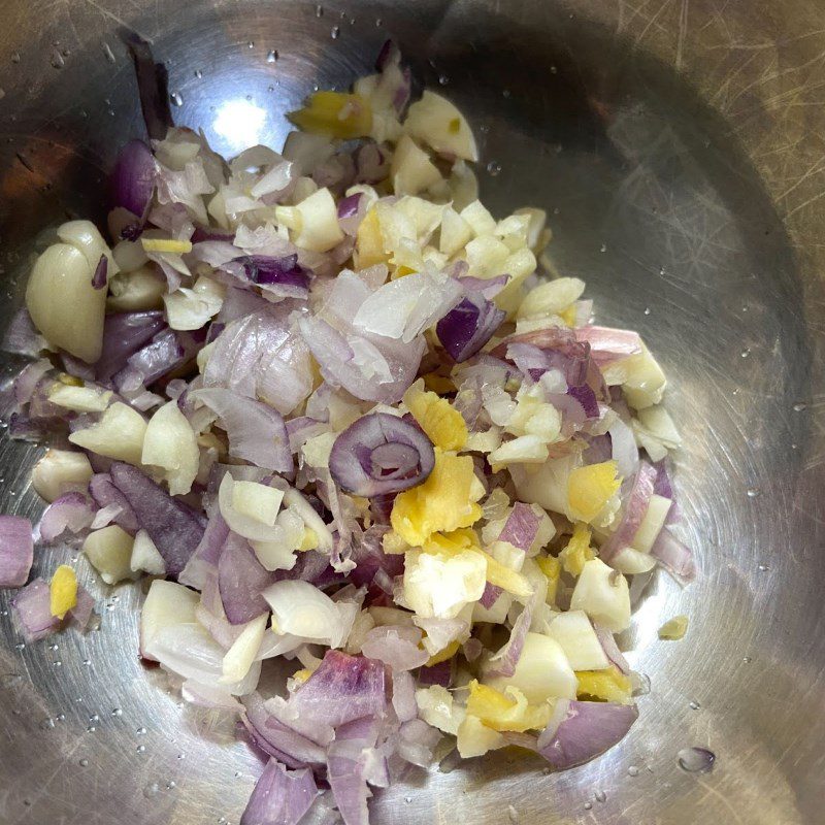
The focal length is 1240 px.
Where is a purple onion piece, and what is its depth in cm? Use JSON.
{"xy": [160, 516], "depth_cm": 21.5}
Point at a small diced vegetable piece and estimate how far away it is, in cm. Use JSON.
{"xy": [540, 671], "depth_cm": 20.2}
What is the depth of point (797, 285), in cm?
22.8
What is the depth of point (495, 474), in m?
0.218
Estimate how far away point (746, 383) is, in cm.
23.6
